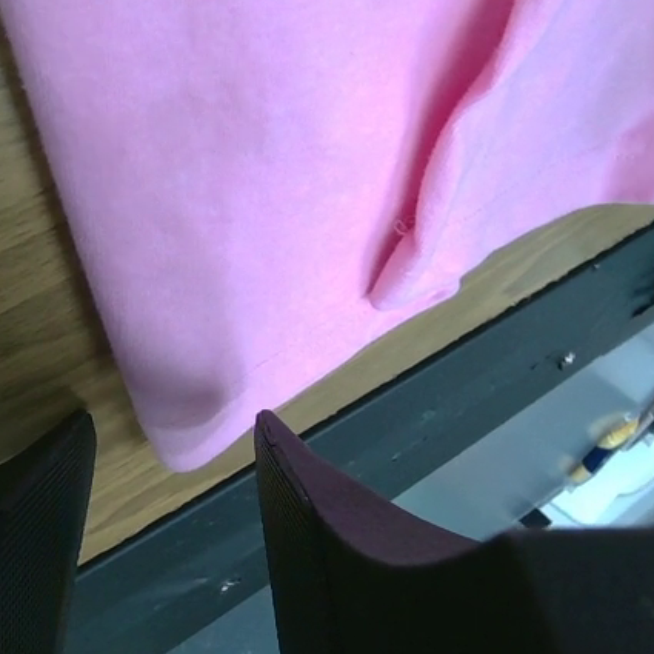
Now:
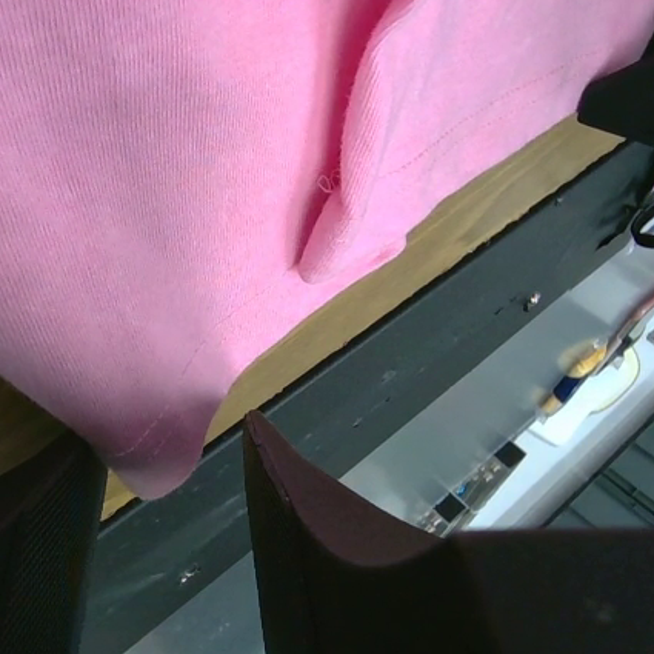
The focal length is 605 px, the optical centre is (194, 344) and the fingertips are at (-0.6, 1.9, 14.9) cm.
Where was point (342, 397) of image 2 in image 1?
[386, 429]
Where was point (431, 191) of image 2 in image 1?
[485, 242]
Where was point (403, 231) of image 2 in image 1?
[459, 274]
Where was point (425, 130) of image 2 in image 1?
[484, 189]
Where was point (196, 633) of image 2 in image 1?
out of view
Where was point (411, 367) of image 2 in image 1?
[449, 409]
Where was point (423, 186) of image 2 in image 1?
[479, 237]
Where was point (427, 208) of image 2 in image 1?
[480, 256]
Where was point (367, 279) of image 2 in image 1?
[422, 316]
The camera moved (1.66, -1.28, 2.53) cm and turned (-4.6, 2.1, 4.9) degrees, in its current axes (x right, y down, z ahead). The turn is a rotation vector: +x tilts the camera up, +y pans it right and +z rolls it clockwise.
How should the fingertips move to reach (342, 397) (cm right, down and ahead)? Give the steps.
Match in image 1: (386, 429)
Lens distortion: small
Corrected for the turn = (386, 429) rotated by (4.6, -2.1, -4.9) degrees = (365, 364)
Shift in y = 364 - 397 = -33 px
Pixels from centre = 364 - 344 = 20 px
Depth = (focal length * move down - pixels from centre * move ahead) / shift = (605 * (-1.28) - 20 * 2.53) / (-33) = (-774.4 - 50.6) / (-33) = -825 / (-33) = 25.0 cm
Right of the camera = (x - centre x) * depth / focal length = (342 - 194) * 25.0 / 605 = 6.1 cm
Down from the camera = (y - centre y) * depth / focal length = (397 - 344) * 25.0 / 605 = 2.2 cm
From the fingertips = (right, down, depth) - fingertips = (6.1, 2.2, 25.0) - (-0.6, 1.9, 14.9) = (6.7, 0.3, 10.1) cm
Between the fingers? no
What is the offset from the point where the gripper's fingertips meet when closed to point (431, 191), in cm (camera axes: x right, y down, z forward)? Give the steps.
Match in image 1: (485, 242)
Lens distortion: small
Corrected for the turn = (485, 242) rotated by (4.6, -2.1, -4.9) degrees = (451, 170)
Shift in y = 170 - 191 = -21 px
Pixels from centre = 170 - 344 = -174 px
Depth = (focal length * move down - pixels from centre * move ahead) / shift = (605 * (-1.28) - (-174) * 2.53) / (-21) = (-774.4 - (-440.22)) / (-21) = -334.18 / (-21) = 15.9 cm
Right of the camera = (x - centre x) * depth / focal length = (431 - 194) * 15.9 / 605 = 6.2 cm
Down from the camera = (y - centre y) * depth / focal length = (191 - 344) * 15.9 / 605 = -4.0 cm
From the fingertips = (right, down, depth) - fingertips = (6.2, -4.0, 15.9) - (-0.6, 1.9, 14.9) = (6.8, -5.9, 1.0) cm
Between the fingers? no
